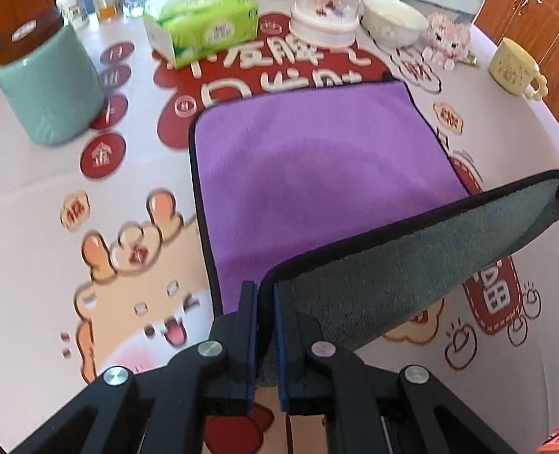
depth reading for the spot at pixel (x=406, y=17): 15.2 inches
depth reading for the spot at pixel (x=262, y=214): 10.3 inches
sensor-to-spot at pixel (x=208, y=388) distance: 2.5 inches
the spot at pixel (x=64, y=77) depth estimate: 8.6 inches
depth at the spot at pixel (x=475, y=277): 10.5 inches
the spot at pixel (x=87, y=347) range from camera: 7.9 inches
